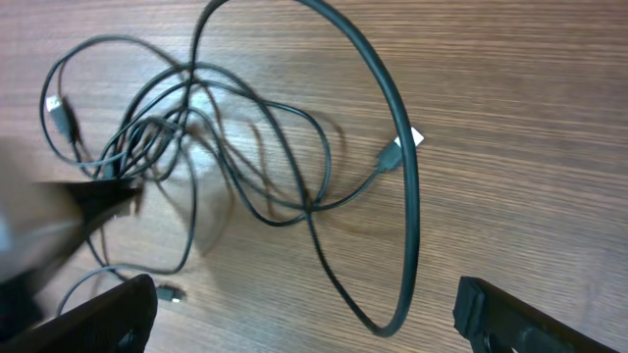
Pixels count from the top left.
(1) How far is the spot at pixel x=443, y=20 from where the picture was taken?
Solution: 20.3 centimetres
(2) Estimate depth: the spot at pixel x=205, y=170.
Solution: 25.9 centimetres
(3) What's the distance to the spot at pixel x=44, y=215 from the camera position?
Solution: 15.2 centimetres
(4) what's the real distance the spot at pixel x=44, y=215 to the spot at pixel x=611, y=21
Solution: 31.6 centimetres
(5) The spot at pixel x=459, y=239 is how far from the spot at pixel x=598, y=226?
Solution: 7.4 centimetres
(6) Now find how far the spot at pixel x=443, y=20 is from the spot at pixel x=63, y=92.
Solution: 34.1 centimetres
